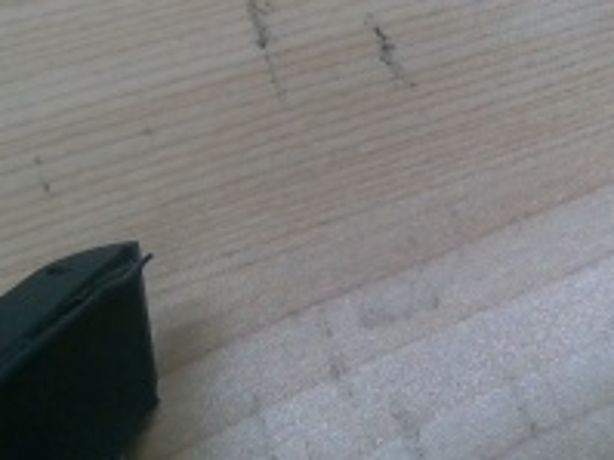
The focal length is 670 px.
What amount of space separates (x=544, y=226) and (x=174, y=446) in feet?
0.213

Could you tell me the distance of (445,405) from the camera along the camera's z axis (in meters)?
0.094

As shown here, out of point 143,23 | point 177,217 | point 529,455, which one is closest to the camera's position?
point 529,455

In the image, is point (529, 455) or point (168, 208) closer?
point (529, 455)

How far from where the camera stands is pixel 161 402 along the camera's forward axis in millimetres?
101

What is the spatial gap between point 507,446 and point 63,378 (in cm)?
5.8

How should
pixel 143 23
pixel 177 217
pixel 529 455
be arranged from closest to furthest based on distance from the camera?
pixel 529 455 → pixel 177 217 → pixel 143 23

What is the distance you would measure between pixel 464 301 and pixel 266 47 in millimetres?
61

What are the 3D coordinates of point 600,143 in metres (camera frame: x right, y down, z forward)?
(0.050, -0.015, 0.109)

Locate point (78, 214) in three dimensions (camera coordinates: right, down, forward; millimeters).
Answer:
(-37, -3, 117)

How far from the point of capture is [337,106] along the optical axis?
120mm

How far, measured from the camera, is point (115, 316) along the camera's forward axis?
0.081 meters

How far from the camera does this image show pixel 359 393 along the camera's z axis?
0.097 meters

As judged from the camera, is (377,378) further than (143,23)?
No

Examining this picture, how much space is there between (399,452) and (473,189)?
0.044 metres

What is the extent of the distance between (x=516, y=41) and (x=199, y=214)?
0.066m

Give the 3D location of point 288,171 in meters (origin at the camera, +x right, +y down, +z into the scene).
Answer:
(-0.003, -0.010, 0.115)

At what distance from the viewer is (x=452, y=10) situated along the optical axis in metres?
0.126

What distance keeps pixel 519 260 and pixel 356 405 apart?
0.111 feet

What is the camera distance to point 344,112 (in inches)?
4.69

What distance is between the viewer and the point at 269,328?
0.103m

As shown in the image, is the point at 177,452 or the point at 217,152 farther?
the point at 217,152

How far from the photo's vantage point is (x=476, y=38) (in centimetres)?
12.2
